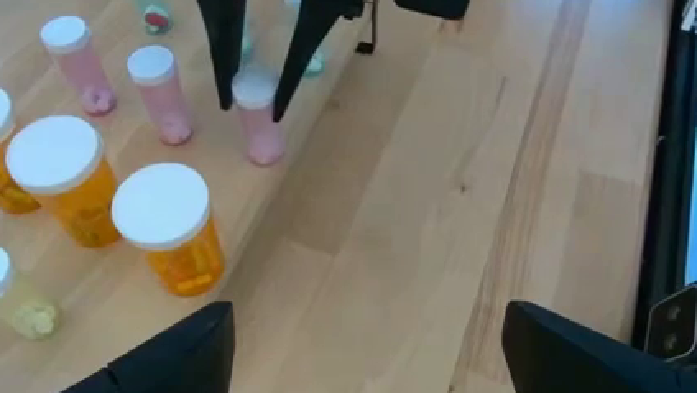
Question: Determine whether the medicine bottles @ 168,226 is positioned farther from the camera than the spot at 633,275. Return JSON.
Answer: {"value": false}

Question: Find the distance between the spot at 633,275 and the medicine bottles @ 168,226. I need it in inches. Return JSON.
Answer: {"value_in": 11.8}

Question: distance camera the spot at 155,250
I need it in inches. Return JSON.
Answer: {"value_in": 9.3}

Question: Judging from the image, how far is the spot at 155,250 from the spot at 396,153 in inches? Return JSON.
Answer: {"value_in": 8.6}

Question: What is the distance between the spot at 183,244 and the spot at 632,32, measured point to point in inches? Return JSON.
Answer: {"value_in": 17.8}

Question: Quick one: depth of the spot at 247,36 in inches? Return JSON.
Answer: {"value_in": 16.1}

